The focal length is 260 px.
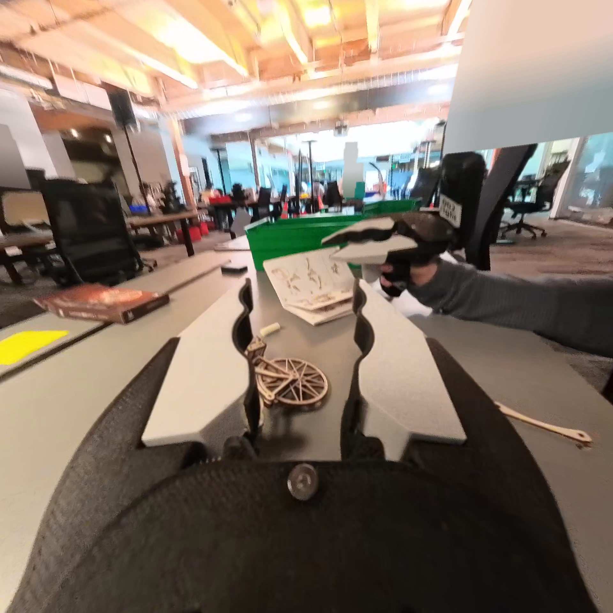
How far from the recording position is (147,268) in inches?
127.27

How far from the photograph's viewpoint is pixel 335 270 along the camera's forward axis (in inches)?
19.09

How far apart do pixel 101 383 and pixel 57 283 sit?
81.72 inches

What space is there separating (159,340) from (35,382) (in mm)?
124

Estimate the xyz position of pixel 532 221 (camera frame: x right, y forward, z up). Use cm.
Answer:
(405.6, 461.1, 152.6)

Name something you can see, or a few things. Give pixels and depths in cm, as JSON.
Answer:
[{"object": "wooden bicycle model", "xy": [288, 378], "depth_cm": 24.0}, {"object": "instruction booklet", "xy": [308, 282], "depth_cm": 45.6}, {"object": "grey counter", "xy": [83, 391], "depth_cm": 26.3}]

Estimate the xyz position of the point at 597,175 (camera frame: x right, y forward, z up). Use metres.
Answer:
(4.665, 4.118, 2.094)

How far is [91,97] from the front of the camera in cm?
486.1

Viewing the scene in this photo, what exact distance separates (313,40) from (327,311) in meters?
6.339

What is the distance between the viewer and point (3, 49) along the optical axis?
3589mm

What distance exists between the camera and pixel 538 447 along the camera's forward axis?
0.179 m

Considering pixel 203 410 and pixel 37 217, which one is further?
pixel 37 217

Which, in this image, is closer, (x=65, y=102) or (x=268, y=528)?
(x=268, y=528)

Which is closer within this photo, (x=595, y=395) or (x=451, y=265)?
(x=595, y=395)

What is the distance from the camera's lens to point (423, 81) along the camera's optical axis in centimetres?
469.4

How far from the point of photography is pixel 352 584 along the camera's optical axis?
39 mm

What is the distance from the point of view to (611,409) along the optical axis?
0.669 feet

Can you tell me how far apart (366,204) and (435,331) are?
42.00 inches
